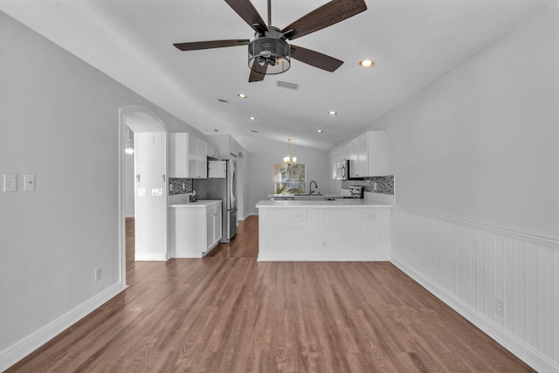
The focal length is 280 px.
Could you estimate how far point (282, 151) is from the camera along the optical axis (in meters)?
10.2

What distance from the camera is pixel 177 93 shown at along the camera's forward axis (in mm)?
3896

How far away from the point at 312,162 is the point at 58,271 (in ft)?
27.9

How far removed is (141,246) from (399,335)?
154 inches

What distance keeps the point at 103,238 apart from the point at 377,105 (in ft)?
12.7

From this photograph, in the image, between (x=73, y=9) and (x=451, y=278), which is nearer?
(x=73, y=9)

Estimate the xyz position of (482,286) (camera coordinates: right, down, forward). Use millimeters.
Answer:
(1708, 838, 2344)

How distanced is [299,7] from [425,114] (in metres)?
2.09

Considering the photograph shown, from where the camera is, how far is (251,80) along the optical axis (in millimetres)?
2361

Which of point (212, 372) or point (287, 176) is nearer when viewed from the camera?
point (212, 372)

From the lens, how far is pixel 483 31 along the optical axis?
206cm

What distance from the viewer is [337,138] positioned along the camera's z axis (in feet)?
23.0

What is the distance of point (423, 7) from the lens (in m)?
1.80

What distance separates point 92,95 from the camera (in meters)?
2.81

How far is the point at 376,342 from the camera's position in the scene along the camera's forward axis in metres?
2.14

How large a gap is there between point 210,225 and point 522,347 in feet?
13.9

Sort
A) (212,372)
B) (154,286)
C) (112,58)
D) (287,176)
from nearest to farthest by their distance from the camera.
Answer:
1. (212,372)
2. (112,58)
3. (154,286)
4. (287,176)

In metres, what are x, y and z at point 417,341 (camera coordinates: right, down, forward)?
(1.07, 1.20, 2.16)

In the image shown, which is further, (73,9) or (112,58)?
(112,58)

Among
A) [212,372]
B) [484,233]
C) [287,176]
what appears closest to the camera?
[212,372]

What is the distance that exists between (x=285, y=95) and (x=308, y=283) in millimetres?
2544

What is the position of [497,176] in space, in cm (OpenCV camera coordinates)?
(172, -8, 219)

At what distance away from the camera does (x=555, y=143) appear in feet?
5.66
